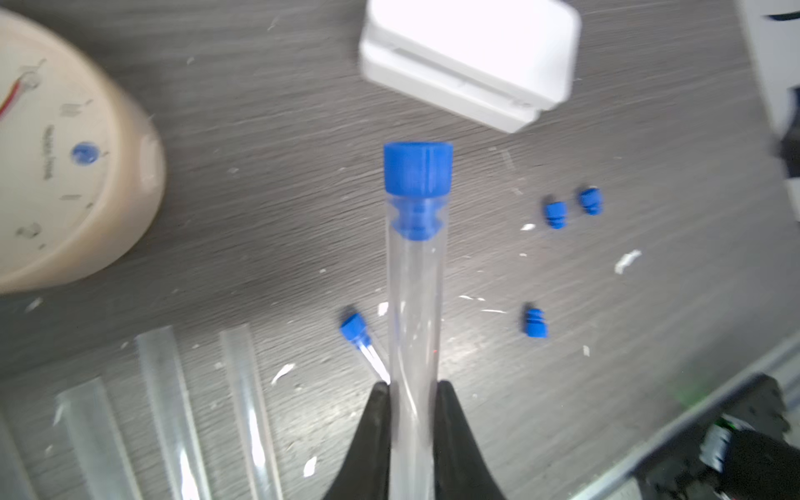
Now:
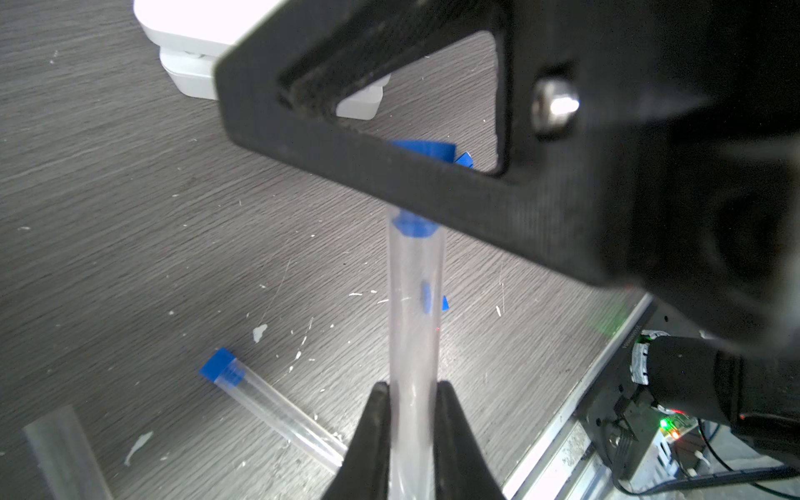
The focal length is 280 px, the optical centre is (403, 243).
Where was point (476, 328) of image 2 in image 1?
[562, 360]
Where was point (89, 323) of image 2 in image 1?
[266, 261]
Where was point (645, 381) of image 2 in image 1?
[716, 466]
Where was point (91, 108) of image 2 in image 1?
[294, 75]
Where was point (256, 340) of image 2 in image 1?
[380, 314]
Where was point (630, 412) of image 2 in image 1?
[692, 488]
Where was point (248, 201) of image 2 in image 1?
hidden
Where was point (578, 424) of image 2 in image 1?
[633, 480]
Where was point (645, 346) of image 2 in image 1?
[725, 432]
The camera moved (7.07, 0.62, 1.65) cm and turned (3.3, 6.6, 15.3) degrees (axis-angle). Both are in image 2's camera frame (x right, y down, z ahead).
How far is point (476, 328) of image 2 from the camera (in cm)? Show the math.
Match in image 1: (562, 360)
Lens distortion: small
Without the rotation = (562, 360) rotated by (-3.3, -6.6, -15.3) degrees = (550, 331)
Parallax in x = 550 − 476 = 74 px
Pixels from centre = 550 − 403 = 147 px
Depth = (focal length × move right − pixels from centre × move ahead) / parallax = (280 × 7.07 − 147 × 1.65) / 74 = (1979.6 − 242.55) / 74 = 1737.05 / 74 = 23.5 cm
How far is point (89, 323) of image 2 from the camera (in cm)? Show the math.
Match in image 1: (266, 261)
Lens distortion: small
Without the rotation = (266, 261) rotated by (-3.3, -6.6, -15.3) degrees = (235, 322)
Parallax in x = 235 − 89 = 146 px
Pixels from centre = 235 − 403 = -168 px
Depth = (focal length × move right − pixels from centre × move ahead) / parallax = (280 × 7.07 − (-168) × 1.65) / 146 = (1979.6 − (-277.2)) / 146 = 2256.8 / 146 = 15.5 cm
